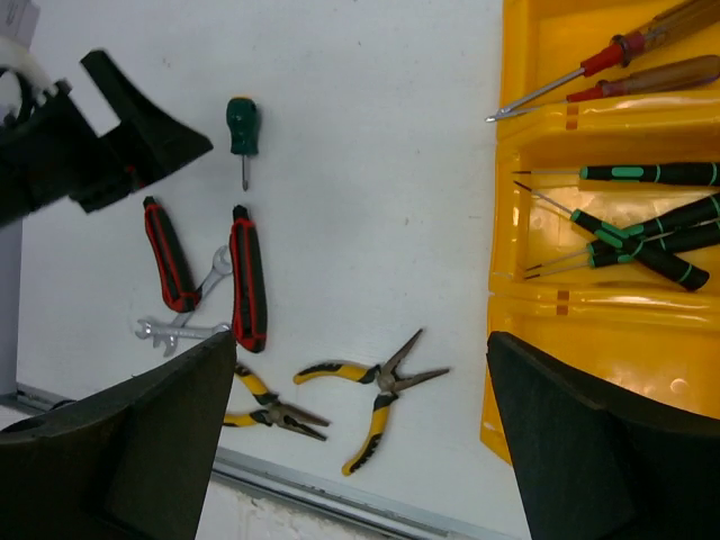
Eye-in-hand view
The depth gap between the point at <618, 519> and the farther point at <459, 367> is 12.5 in.
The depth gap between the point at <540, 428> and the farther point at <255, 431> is 15.0 in.
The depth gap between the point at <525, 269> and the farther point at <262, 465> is 5.3 in.
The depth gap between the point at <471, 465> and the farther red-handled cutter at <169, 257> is 5.2 in.
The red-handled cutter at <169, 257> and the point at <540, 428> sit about 19.6 in from each other.
